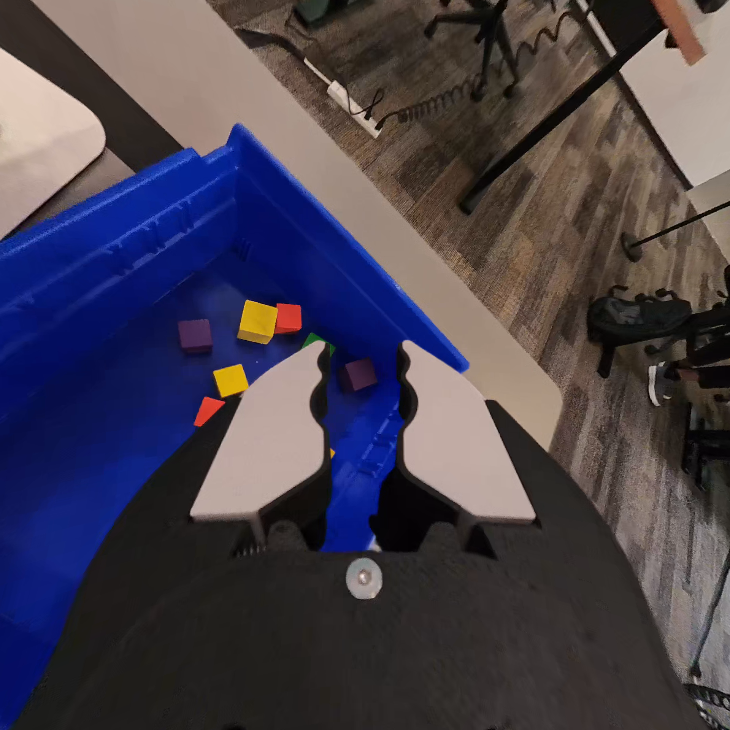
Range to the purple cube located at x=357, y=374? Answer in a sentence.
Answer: The purple cube located at x=357, y=374 sits about 26.5 centimeters away.
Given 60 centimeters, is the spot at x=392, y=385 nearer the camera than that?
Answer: Yes
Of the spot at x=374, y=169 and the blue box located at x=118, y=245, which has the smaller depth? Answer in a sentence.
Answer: Pretty sure it's the blue box located at x=118, y=245.
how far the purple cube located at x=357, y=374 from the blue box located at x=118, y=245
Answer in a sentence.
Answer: That's roughly 17.6 centimeters.
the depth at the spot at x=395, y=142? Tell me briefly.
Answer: Maybe 141.8 centimeters.
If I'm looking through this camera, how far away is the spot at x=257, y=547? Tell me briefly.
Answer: 6.5 centimeters from the camera.
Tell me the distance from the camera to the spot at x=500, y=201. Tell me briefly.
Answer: 170.5 centimeters from the camera.
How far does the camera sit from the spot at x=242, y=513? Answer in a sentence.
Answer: The depth is 6.3 centimeters.
